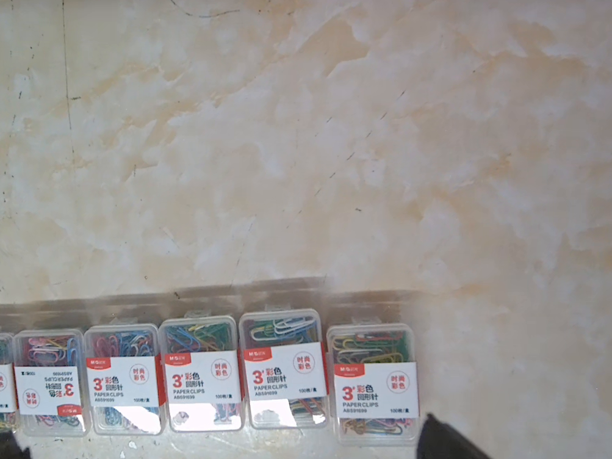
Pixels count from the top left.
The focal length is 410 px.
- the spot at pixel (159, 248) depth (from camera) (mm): 276
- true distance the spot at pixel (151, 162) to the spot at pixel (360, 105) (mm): 144
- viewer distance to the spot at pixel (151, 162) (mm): 270
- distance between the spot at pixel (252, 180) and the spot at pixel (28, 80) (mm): 175
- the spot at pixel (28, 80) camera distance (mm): 258
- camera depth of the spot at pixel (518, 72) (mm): 278
